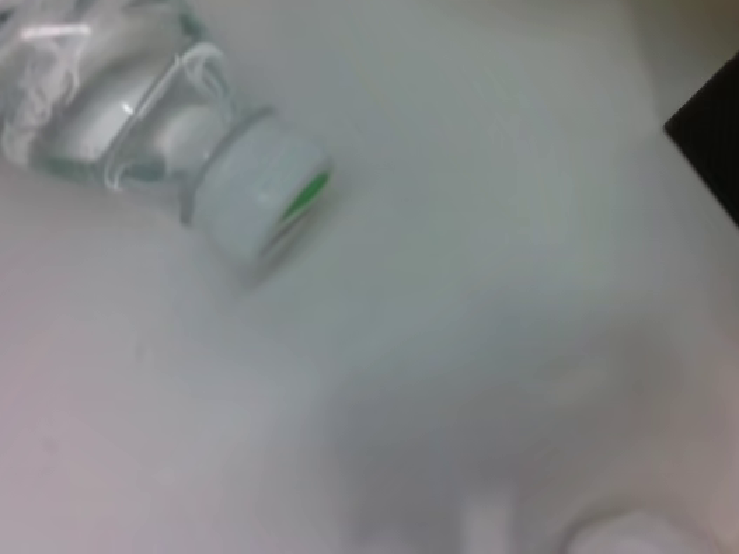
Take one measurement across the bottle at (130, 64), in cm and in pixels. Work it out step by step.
Actual size ≈ 5.0 cm
Edges: (36, 169), (187, 3)
Size in the image = √((187 - 36)² + (169 - 3)²) = 224 px
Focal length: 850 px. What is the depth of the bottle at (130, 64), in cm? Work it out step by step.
Depth = focal length × actual size / size in the image = 850 × 5.0 / 224 = 19.0 cm
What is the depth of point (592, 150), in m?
0.237
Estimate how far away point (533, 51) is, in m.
0.243
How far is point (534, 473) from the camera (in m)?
0.214
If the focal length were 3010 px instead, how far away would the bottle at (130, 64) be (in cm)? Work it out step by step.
Depth = focal length × actual size / size in the image = 3010 × 5.0 / 224 = 67.2 cm
